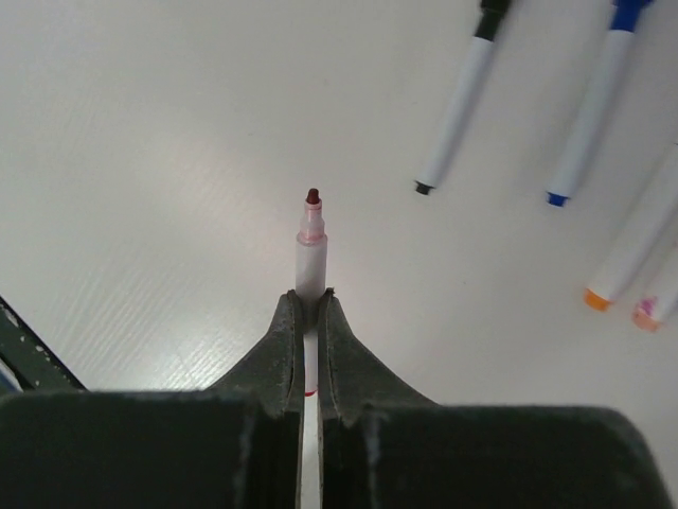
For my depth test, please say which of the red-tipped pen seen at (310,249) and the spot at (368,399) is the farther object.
the red-tipped pen seen at (310,249)
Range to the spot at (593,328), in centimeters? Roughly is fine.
about 22 centimeters
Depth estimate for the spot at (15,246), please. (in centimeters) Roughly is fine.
about 33 centimeters
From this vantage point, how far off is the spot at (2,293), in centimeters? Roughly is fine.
about 35 centimeters
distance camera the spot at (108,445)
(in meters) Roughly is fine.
about 0.03 meters
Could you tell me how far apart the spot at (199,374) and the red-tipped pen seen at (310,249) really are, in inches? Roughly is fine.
about 8 inches
